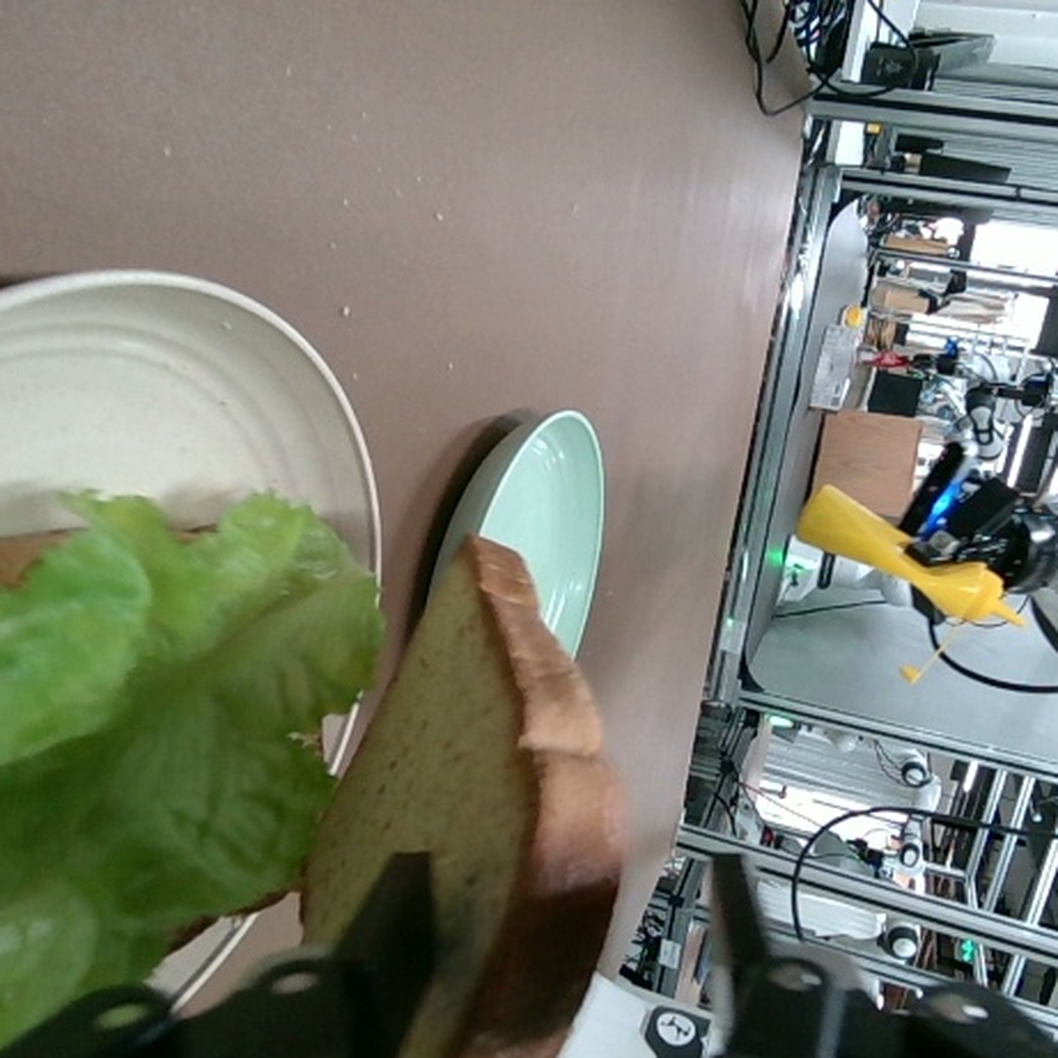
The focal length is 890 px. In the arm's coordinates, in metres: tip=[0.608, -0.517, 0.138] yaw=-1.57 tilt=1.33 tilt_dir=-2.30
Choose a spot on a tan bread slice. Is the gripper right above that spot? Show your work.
Tan bread slice: pixel (478, 769)
Where the gripper would land: (383, 838)
Error right in the image ≈ 0.006 m
Error up in the image ≈ 0.025 m
Image right, in the arm's axes = (cos(yaw), sin(yaw)) = (cos(-1.57), sin(-1.57)) = (0.001, -1.000)
Image up, in the arm's axes = (-sin(yaw), cos(yaw)) = (1.000, 0.001)
Move = error right × image right + error up × image up = 0.006 × (0.001, -1.000) + 0.025 × (1.000, 0.001) = (0.025, -0.006) m
Target = tip + move = (0.608, -0.517) + (0.025, -0.006) = (0.633, -0.523) m
Distance to move = √(0.025² + (-0.006)²) = 0.026 m
Lined up (within 0.02 m)? 0.026 ≥ 0.02, so no
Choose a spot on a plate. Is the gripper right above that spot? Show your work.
Plate: pixel (535, 494)
Where the gripper would land: (383, 838)
Error right in the image ≈ 0.273 m
Error up in the image ≈ -0.162 m (as if seen from straight overhead; perspective puts the point's pixel above the landing spot)
Image right, in the arm's axes = (cos(yaw), sin(yaw)) = (cos(-1.57), sin(-1.57)) = (0.001, -1.000)
Image up, in the arm's axes = (-sin(yaw), cos(yaw)) = (1.000, 0.001)
Move = error right × image right + error up × image up = 0.273 × (0.001, -1.000) + (-0.162) × (1.000, 0.001) = (-0.162, -0.273) m
Target = tip + move = (0.608, -0.517) + (-0.162, -0.273) = (0.446, -0.790) m
Distance to move = √((-0.162)² + (-0.273)²) = 0.317 m
Lined up (within 0.02 m)? 0.317 ≥ 0.02, so no
